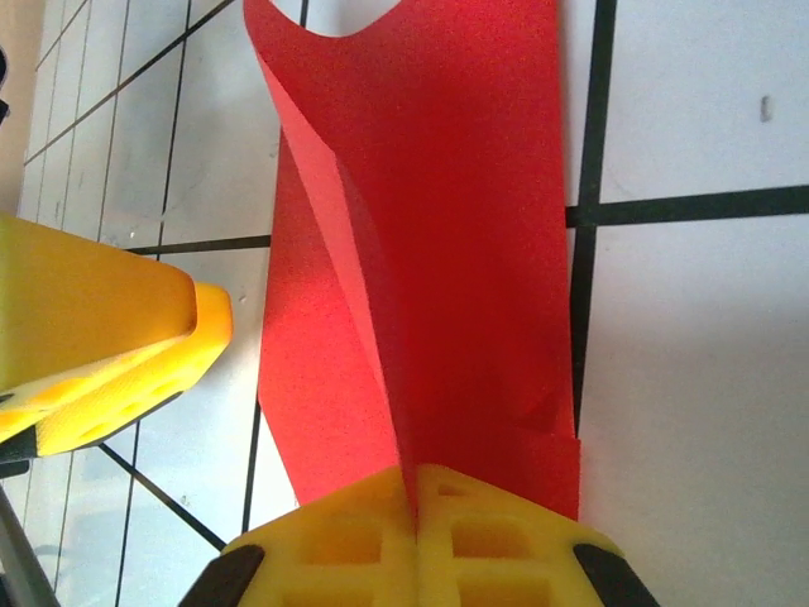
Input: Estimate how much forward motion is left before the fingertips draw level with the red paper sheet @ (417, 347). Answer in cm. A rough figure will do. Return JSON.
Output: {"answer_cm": 2}
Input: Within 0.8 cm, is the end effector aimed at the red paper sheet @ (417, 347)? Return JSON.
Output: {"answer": false}
